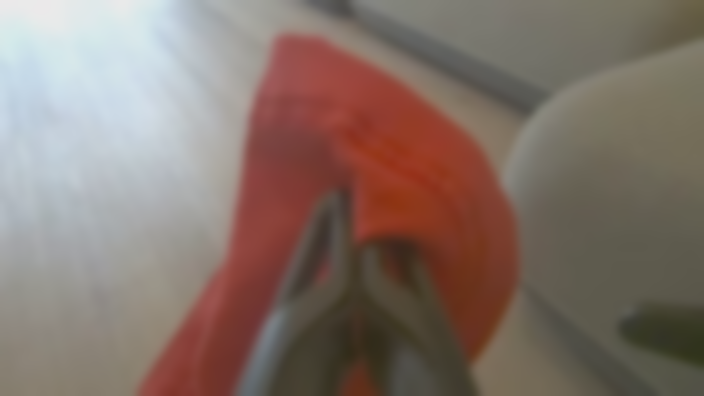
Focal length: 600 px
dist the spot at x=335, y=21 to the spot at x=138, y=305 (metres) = 1.23
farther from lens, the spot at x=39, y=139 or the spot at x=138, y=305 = spot at x=39, y=139
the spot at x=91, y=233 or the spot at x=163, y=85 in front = spot at x=91, y=233
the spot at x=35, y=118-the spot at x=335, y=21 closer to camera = spot at x=35, y=118
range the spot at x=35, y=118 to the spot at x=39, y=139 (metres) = 0.12
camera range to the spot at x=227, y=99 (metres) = 1.52
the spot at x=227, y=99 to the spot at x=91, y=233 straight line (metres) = 0.54
